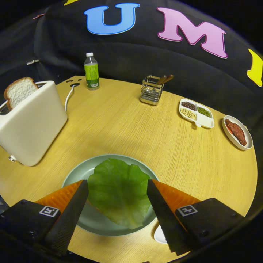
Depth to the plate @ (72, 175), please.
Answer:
0.210 m
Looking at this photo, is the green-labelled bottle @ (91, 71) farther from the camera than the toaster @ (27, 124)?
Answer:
yes
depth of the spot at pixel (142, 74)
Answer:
0.574 m
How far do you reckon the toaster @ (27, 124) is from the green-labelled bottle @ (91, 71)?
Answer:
0.392 m
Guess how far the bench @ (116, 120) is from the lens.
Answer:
0.382 m
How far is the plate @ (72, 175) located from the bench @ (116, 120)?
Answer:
0.236 m
